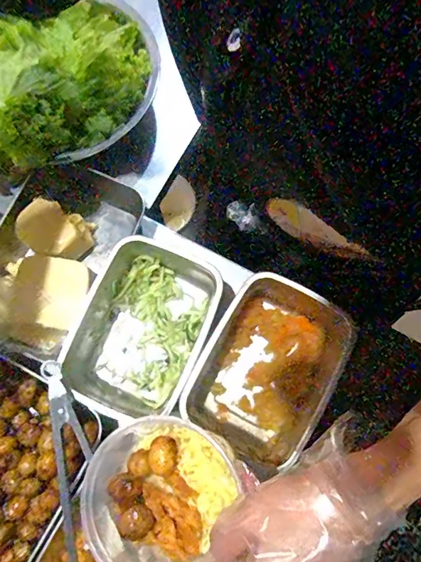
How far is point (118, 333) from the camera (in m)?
0.44
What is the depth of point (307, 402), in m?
0.43
